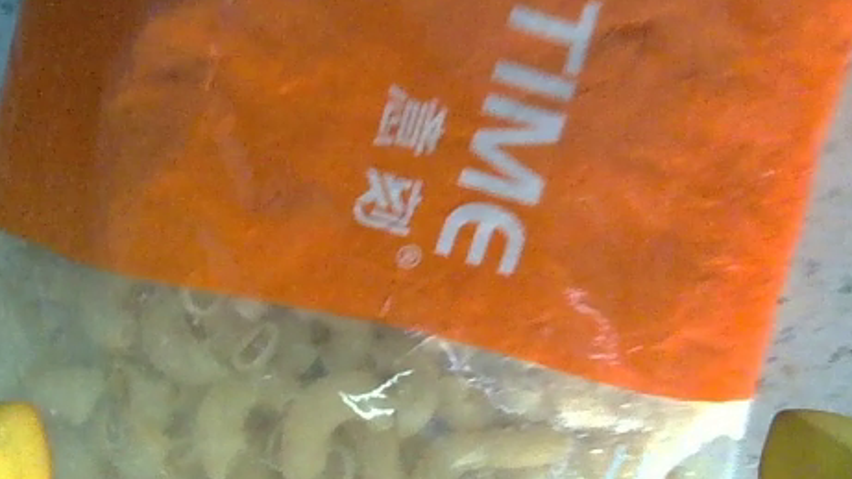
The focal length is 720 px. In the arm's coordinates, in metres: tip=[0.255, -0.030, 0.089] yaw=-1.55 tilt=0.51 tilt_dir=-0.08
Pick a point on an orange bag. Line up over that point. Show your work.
Orange bag: at (451, 39)
Where the gripper would land: (389, 368)
Gap right in the picture ≈ 0.010 m
Gap up in the picture ≈ 0.061 m
Picture right, in the arm's axes = (cos(yaw), sin(yaw)) = (cos(-1.55), sin(-1.55)) = (0.021, -1.000)
Picture up, in the arm's axes = (-sin(yaw), cos(yaw)) = (1.000, 0.021)
Move = gap right * picture right + gap up * picture up = 0.010 * (0.021, -1.000) + 0.061 * (1.000, 0.021) = (0.061, -0.009) m
New position = tip + move = (0.255, -0.030) + (0.061, -0.009) = (0.316, -0.039) m
Distance to move = sqrt(0.061^2 + (-0.009)^2) = 0.062 m
Already lined up (within 0.02 m)? 0.062 >= 0.02, so no
